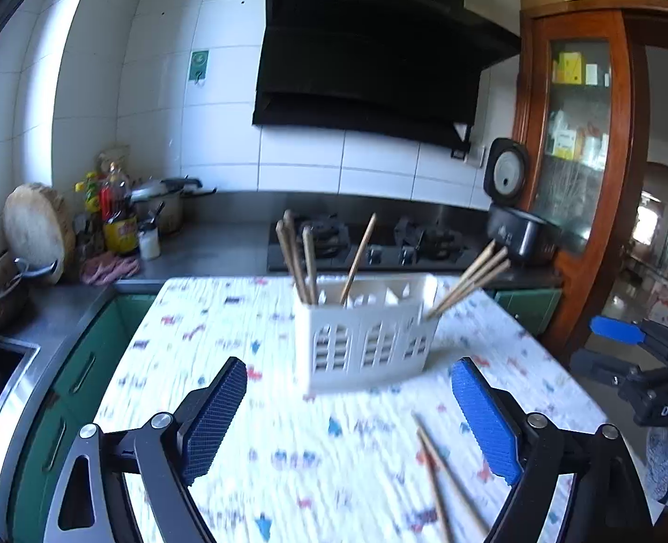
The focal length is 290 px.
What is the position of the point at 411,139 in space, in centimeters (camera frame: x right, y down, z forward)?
(30.6, -53.9, 106.3)

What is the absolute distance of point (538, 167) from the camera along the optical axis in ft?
3.477

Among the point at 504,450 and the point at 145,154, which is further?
the point at 145,154

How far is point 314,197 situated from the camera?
3.756 ft

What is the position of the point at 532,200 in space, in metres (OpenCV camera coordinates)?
(0.952, -0.357, 1.130)

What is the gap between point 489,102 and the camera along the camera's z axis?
42.19 inches

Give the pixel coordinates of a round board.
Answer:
[37, 228]

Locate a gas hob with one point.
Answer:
[370, 247]

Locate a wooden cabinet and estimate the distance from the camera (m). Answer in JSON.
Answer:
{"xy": [576, 167], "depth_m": 0.868}

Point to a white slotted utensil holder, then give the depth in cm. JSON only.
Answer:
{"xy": [367, 336], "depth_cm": 33.9}

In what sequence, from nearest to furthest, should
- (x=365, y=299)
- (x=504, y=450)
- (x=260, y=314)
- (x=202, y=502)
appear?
(x=504, y=450) → (x=202, y=502) → (x=365, y=299) → (x=260, y=314)

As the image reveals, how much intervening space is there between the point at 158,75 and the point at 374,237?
1.131m

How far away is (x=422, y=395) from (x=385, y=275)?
45.0cm

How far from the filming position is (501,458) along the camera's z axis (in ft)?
0.201

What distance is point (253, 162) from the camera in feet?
3.479

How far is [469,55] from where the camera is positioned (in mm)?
822

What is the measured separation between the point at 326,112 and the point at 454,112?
20.95 inches

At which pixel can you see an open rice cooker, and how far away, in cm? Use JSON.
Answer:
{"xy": [519, 228], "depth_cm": 94.0}

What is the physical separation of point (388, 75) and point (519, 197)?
0.827 m

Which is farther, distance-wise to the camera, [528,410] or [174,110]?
[174,110]

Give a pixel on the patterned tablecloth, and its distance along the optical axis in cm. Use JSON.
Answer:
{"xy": [253, 448], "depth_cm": 28.2}

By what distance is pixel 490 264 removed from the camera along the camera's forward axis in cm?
32.1

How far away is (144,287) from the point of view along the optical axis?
0.634 m
